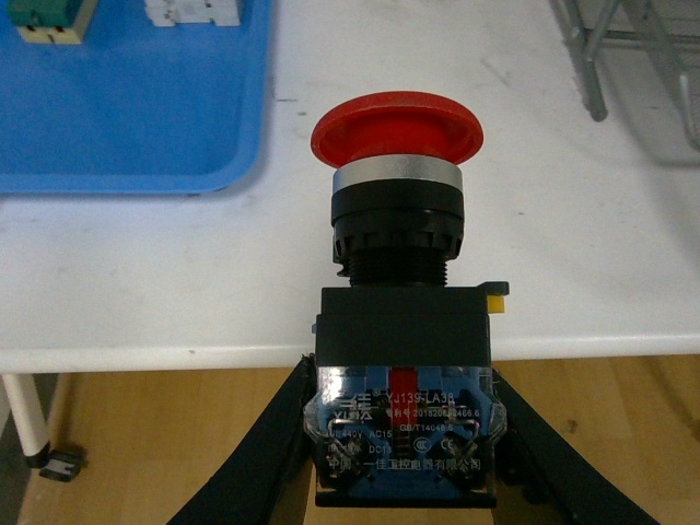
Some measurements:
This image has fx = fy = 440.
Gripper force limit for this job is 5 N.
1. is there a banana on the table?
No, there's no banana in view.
2. What's the camera depth reading for the point at [396, 197] in cm? Use a full sentence.
From the look of it, the point at [396, 197] is 8.3 cm from the camera.
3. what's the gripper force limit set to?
The gripper force limit is 5 N.
4. If I'm looking through this camera, how far away is pixel [382, 179] in cm? Use a full sentence.
From the look of it, pixel [382, 179] is 8.4 cm from the camera.
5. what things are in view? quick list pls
Push-button switch, tray with small parts, table, metal rack, gripper fingers
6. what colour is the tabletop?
White
